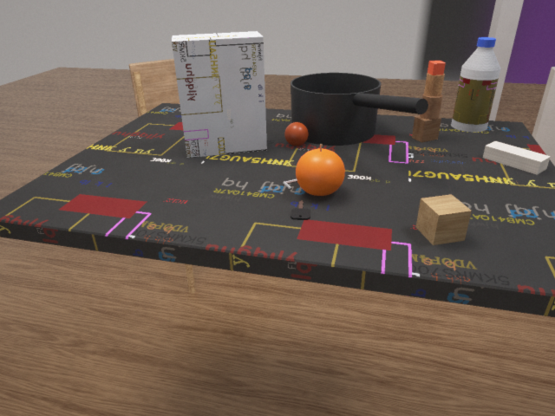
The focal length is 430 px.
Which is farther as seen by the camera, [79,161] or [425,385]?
[425,385]

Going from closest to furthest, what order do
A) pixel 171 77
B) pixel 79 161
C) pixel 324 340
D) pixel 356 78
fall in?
pixel 79 161 → pixel 356 78 → pixel 324 340 → pixel 171 77

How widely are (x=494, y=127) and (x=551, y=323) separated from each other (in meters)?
1.101

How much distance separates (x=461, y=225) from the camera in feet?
1.654

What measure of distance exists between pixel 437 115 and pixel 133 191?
540 mm

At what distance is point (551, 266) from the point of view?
1.543 feet

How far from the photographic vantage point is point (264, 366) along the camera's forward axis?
56.86 inches

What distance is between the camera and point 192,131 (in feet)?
2.402

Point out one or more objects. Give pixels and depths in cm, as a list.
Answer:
- block (443, 219): 49.4 cm
- box (221, 92): 71.0 cm
- bottle (477, 88): 79.9 cm
- ball (296, 133): 76.5 cm

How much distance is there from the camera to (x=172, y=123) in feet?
3.022

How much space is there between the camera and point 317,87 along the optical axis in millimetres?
896

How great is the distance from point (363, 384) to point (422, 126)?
92.7 cm

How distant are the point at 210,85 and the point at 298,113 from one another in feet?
0.590

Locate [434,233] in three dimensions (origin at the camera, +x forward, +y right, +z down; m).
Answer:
(0.502, 0.183, 0.030)

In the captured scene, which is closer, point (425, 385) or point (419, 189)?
point (419, 189)

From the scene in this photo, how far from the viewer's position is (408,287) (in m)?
0.469

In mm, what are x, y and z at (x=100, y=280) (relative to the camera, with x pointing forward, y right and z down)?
(1855, -767, 313)

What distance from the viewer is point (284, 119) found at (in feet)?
3.055
